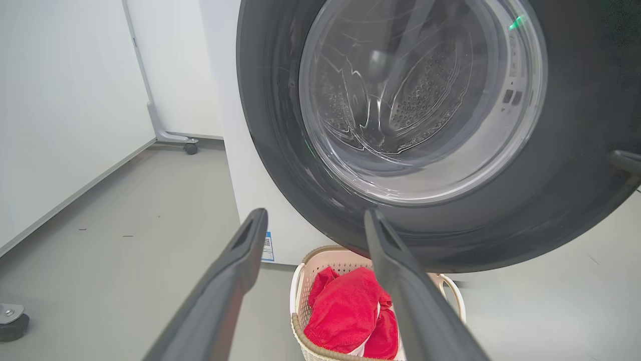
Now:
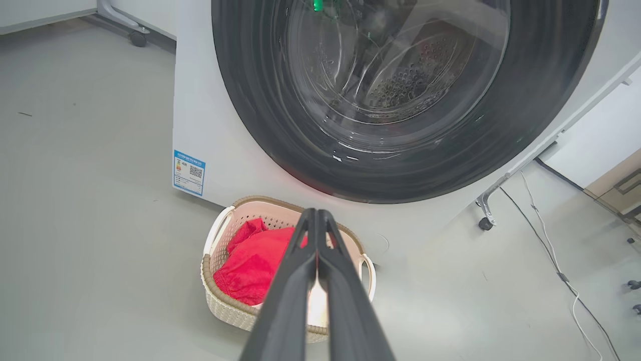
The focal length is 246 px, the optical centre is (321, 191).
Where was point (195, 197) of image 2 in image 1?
[269, 263]
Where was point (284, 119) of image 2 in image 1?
[322, 175]
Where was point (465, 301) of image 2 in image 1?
[581, 295]
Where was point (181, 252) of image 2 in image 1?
[270, 317]
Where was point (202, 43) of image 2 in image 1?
[242, 141]
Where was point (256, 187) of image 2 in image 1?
[317, 239]
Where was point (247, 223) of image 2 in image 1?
[319, 275]
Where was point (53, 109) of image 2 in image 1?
[146, 225]
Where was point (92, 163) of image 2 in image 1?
[184, 259]
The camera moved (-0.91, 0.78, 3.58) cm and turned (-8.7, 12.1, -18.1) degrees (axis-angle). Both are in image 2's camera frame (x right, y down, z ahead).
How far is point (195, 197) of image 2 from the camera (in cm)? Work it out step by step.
Match in image 1: (269, 263)
Lens distortion: small
Corrected for the turn = (269, 263) rotated by (8.7, -12.1, 18.1) degrees = (199, 199)
Parallax in x = 199 − 195 = 4 px, too small to triangulate
Depth by eye ≈ 54.9 cm
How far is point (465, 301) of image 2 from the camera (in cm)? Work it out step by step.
Match in image 1: (581, 295)
Lens distortion: too large to triangulate
Depth by eye ≈ 81.8 cm
